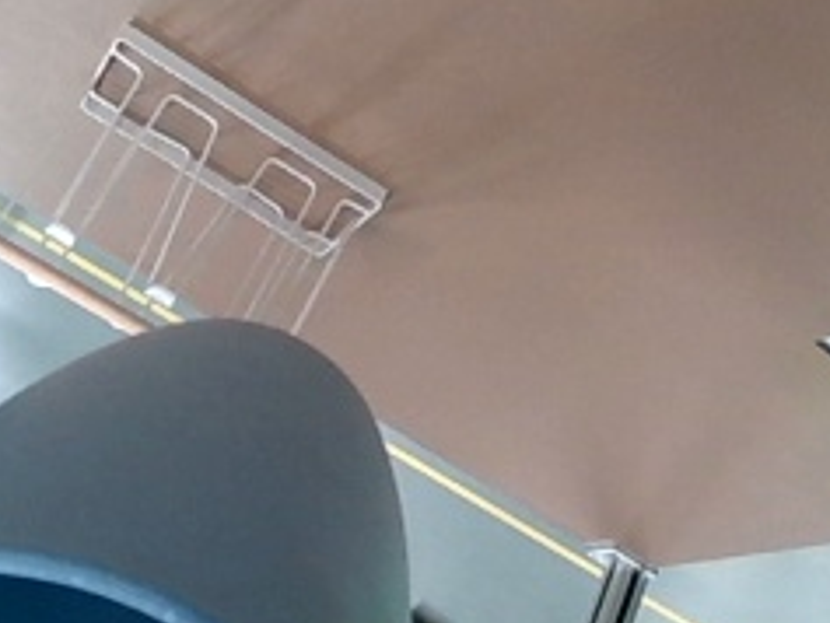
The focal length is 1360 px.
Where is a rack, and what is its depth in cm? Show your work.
Pixel: (225, 176)
Opposite edges: (99, 131), (331, 282)
Size in pixels = √((331 − 99)² + (282 − 131)²) = 277 px
Real size ≈ 23.0 cm
Depth = focal length × real size / size in pixels = 1360 × 23.0 / 277 = 112.9 cm
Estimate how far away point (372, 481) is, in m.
0.195
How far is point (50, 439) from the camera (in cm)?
16.2
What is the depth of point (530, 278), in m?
1.072
